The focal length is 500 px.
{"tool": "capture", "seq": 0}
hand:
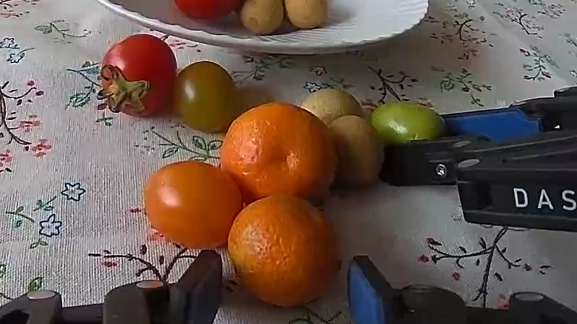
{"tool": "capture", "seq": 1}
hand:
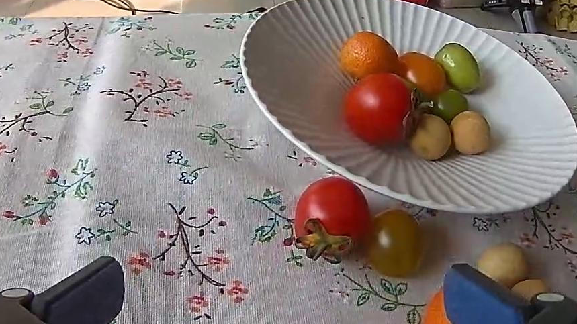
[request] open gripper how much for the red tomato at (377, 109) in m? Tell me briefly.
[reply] Approximately 0.038m.
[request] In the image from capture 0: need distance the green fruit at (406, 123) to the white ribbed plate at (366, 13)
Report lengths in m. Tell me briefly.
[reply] I'd say 0.103m.
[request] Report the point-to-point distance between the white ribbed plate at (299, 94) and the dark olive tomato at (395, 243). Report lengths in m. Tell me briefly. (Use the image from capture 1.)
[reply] Roughly 0.103m.
